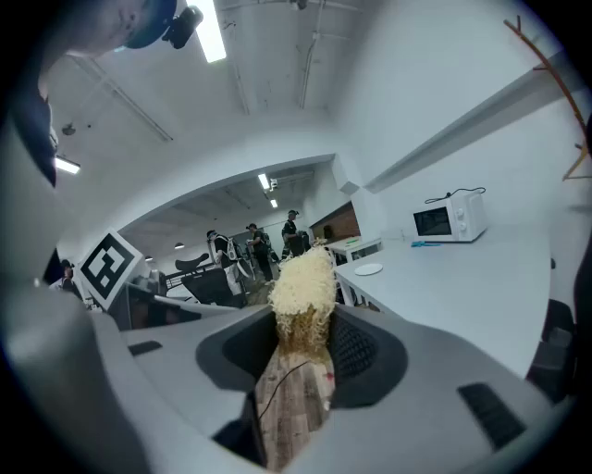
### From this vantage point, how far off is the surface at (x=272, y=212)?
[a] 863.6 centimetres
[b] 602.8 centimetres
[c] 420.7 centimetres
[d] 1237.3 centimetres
b

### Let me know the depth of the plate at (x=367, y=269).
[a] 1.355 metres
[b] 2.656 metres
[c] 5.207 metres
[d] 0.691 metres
d

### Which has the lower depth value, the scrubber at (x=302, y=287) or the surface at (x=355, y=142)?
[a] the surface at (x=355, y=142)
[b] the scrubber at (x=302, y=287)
b

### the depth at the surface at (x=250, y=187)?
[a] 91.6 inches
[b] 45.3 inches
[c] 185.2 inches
c

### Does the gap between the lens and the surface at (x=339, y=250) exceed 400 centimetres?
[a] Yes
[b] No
b

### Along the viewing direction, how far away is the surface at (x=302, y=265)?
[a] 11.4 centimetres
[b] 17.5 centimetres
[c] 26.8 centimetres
a

